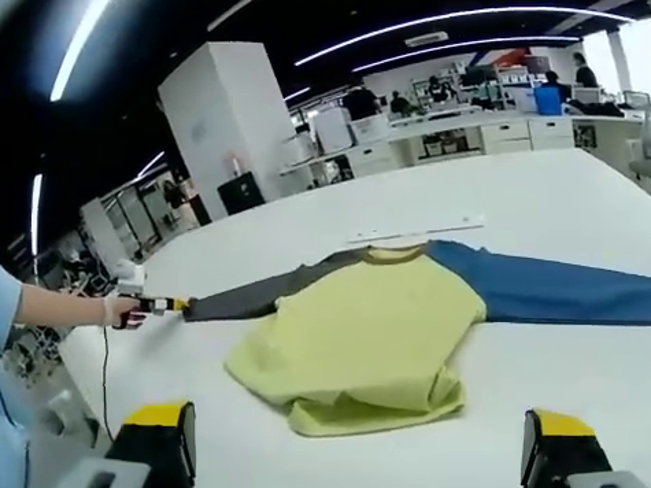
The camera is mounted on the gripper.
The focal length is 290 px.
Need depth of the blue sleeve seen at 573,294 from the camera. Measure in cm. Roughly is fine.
25

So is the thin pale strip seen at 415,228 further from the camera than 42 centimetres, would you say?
yep

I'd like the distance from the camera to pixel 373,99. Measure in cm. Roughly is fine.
404

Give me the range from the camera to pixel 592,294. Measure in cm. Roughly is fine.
23

